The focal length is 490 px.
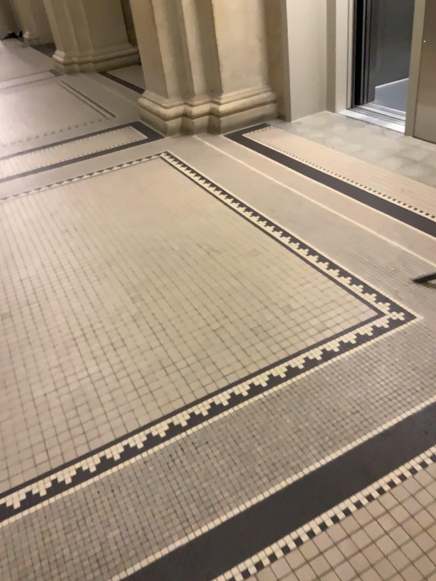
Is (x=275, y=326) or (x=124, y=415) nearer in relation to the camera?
(x=124, y=415)

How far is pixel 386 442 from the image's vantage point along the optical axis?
151 cm

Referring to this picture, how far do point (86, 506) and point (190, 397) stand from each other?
491 millimetres

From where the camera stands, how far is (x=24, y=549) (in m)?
1.36

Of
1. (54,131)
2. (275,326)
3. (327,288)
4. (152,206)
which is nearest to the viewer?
(275,326)

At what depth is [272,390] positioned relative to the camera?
1730 mm

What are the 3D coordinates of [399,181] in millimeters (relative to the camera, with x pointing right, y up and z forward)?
(1123, 631, 2992)

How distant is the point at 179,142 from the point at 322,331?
264 centimetres

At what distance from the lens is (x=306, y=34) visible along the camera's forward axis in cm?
387

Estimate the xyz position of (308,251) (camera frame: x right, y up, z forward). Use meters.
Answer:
(0.46, 0.16, 2.44)

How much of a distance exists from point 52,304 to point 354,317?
4.59 feet

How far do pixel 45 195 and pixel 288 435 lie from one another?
267 centimetres

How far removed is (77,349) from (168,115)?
278 centimetres

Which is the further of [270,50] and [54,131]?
[54,131]

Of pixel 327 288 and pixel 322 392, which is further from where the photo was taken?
pixel 327 288

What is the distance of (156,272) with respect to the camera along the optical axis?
2.47 m

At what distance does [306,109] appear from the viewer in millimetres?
4188

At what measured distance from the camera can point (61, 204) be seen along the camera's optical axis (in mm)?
3322

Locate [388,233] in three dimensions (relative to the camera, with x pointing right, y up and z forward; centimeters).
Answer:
(88, 26, 251)

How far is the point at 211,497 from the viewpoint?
1406 millimetres

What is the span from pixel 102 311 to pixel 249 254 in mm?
794

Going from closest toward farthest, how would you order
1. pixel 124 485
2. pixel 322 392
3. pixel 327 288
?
1. pixel 124 485
2. pixel 322 392
3. pixel 327 288

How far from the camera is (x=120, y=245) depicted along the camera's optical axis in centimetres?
275
